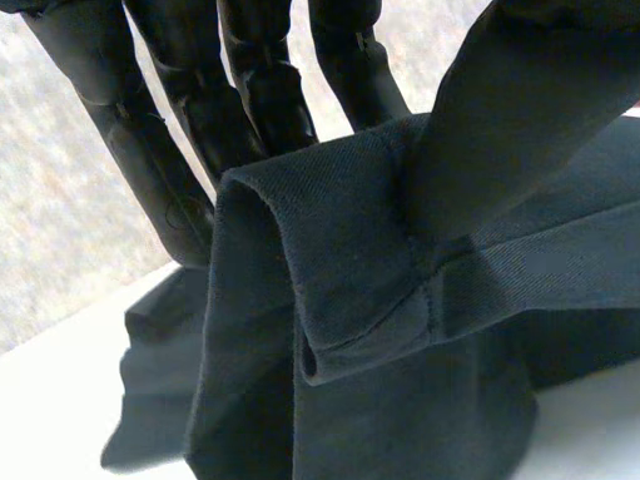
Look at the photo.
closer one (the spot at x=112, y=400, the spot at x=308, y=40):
The spot at x=112, y=400.
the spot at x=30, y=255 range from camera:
0.562 m.
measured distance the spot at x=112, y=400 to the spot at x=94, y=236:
0.272 m.
